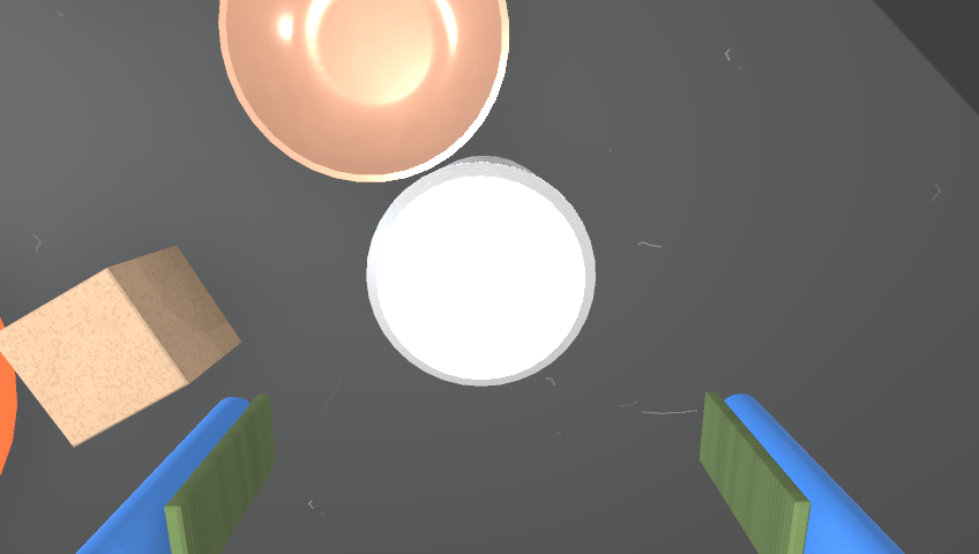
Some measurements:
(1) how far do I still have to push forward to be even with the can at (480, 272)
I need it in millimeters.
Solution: 70
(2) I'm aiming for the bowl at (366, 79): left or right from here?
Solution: left
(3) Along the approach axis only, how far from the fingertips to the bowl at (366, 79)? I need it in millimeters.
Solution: 179
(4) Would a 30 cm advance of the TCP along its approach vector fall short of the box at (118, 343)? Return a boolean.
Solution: false
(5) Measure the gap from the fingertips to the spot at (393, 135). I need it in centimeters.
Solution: 19
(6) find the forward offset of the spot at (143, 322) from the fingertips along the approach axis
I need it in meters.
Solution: 0.12
